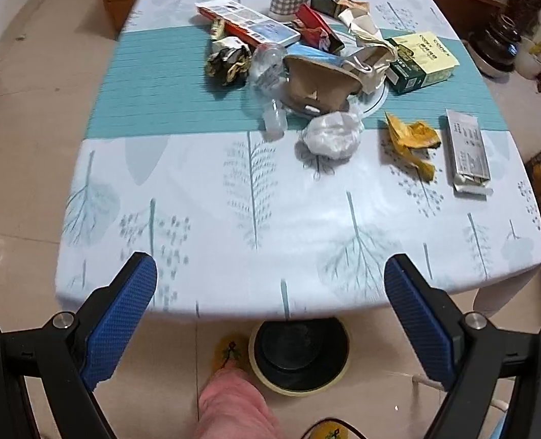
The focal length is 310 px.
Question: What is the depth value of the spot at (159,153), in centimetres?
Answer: 35.2 centimetres

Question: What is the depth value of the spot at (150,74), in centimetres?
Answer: 39.4 centimetres

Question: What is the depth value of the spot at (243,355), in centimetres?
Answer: 87.1 centimetres

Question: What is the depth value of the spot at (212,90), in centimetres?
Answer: 38.5 centimetres

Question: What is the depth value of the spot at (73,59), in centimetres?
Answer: 125.0 centimetres

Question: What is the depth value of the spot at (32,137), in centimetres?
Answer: 108.5 centimetres

